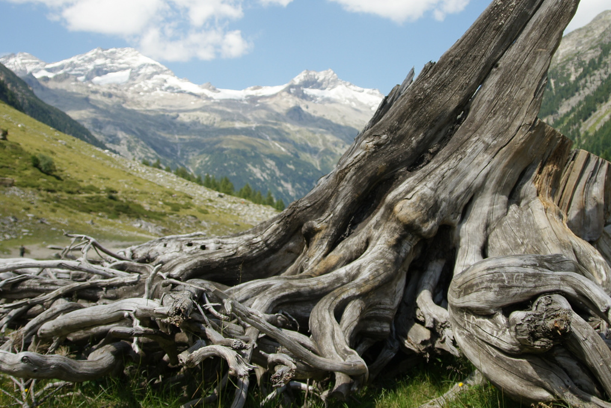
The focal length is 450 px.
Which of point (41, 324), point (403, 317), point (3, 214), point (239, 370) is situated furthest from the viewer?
point (3, 214)

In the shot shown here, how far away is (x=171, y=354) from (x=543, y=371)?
13.3 feet

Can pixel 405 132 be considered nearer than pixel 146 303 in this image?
No

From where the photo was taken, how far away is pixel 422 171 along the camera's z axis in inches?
301

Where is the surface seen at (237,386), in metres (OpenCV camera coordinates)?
(-0.62, 1.70, 4.55)

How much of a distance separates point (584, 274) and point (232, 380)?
4.76 m

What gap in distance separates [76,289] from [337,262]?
3748mm

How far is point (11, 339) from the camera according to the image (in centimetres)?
587

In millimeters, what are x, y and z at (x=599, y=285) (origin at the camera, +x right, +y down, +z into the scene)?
(3632, 999, 5455)

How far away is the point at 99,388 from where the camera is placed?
5.73 metres

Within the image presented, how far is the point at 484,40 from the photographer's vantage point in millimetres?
8196

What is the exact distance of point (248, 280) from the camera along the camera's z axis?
757 cm

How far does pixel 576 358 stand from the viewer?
4.80 meters

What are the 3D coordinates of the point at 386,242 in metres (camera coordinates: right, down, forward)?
(1.30, 0.58, 7.14)

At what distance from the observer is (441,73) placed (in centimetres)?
820

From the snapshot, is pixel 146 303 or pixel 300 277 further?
pixel 300 277

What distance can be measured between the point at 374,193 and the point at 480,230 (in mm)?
1950

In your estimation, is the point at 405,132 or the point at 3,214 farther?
the point at 3,214

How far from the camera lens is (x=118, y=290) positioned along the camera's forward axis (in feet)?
22.6

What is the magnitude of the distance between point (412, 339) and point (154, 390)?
11.5ft

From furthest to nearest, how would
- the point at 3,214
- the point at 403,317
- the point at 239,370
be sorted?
the point at 3,214 > the point at 403,317 > the point at 239,370

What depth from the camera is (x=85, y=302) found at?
271 inches

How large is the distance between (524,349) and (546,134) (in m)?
4.85
